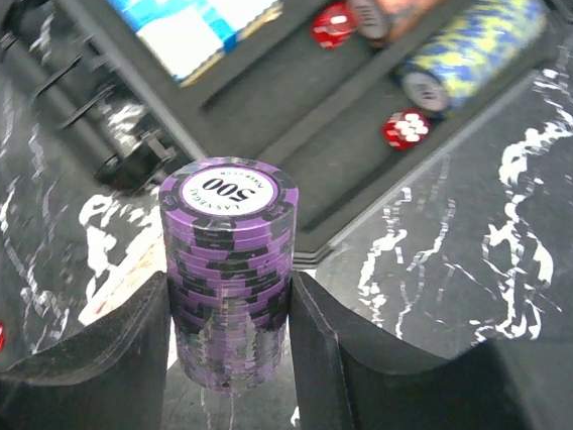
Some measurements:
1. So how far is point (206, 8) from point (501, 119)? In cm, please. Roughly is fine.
Around 22cm, point to point.
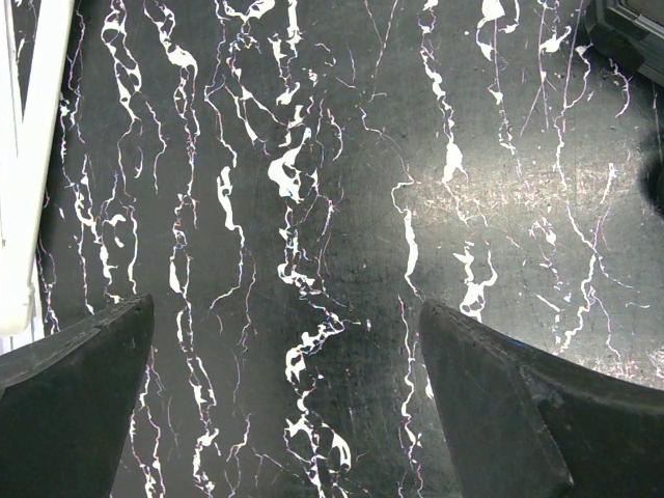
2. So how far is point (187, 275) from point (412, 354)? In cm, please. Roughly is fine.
Around 19cm, point to point.
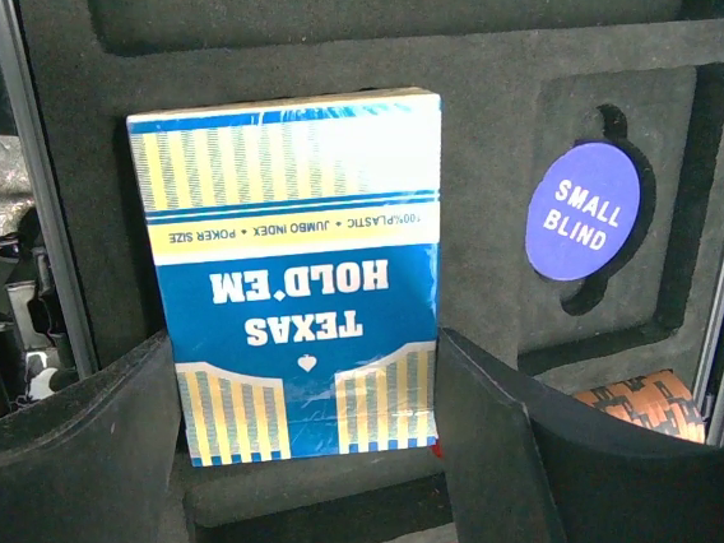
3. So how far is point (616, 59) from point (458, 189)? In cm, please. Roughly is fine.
Around 6cm, point to point.
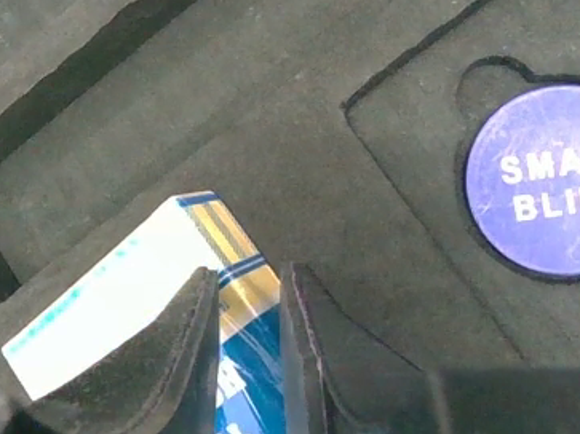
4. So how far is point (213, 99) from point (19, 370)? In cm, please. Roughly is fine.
Around 9cm, point to point.
